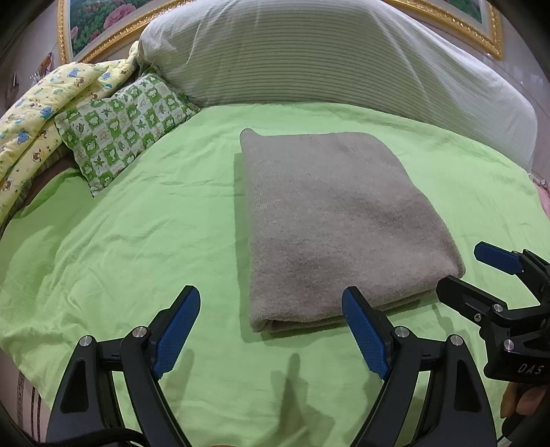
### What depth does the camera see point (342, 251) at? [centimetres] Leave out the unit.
17.5

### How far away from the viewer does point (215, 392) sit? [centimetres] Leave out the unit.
13.8

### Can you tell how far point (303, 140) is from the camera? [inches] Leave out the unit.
11.4

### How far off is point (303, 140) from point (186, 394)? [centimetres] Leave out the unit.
34.1

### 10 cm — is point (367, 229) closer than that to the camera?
No

